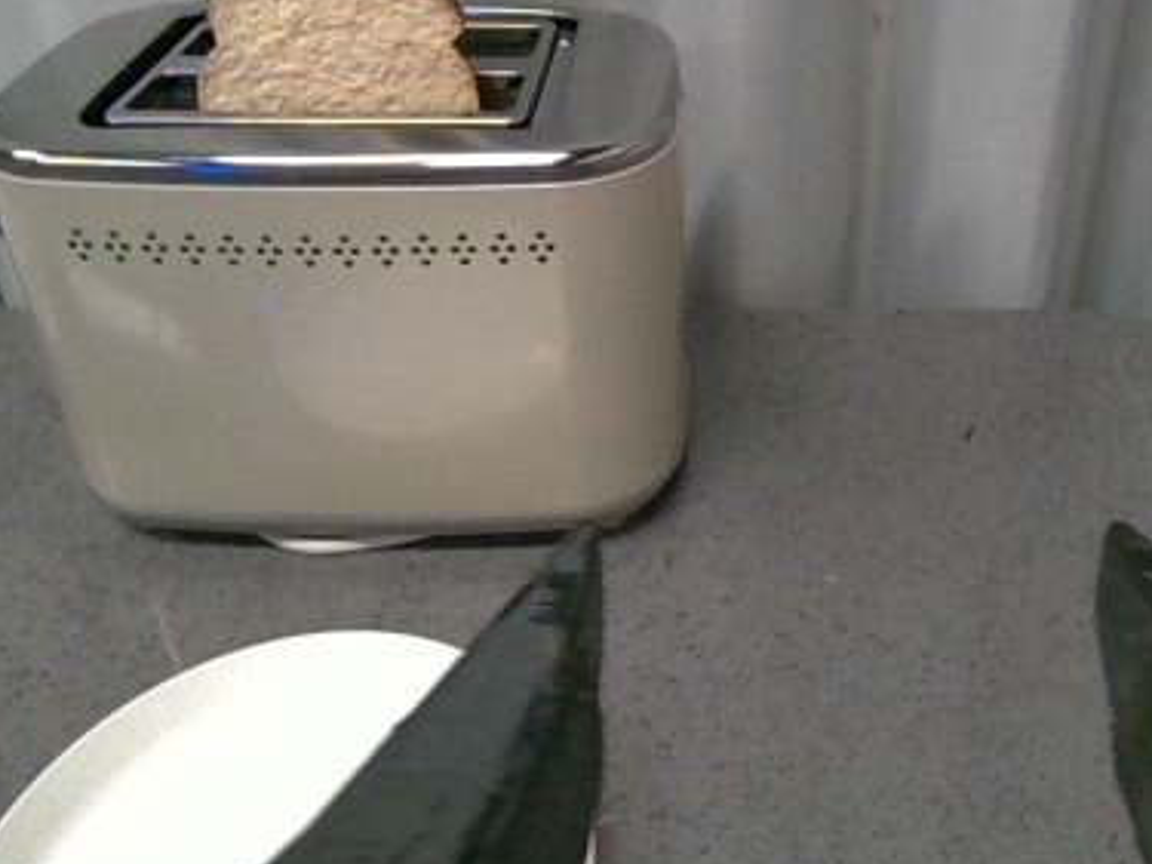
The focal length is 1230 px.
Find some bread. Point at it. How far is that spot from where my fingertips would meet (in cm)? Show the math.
Where the fingertips would meet: at (823, 554), depth ≈ 10.0 cm
Bread: at (327, 32), depth ≈ 44.6 cm
Ahead = object depth - fingertip depth = 44.6 - 10.0 = 34.6 cm
Right of the fingertips ≈ -15.4 cm
Down from the fingertips ≈ -11.3 cm
Distance = √(ahead² + right² + down²) = √(34.6² + (-15.4)² + (-11.3)²) = 39.5 cm
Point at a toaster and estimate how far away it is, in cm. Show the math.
Pixel: (327, 327)
Opposite edges: (23, 278), (680, 278)
Span in the image = 680 - 23 = 657 px
True span ≈ 23.8 cm
Depth = focal length · true span / span in the image = 1230 · 23.8 / 657 = 44.6 cm
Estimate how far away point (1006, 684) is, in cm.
44.7
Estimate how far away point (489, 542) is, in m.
0.510
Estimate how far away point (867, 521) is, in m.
0.523
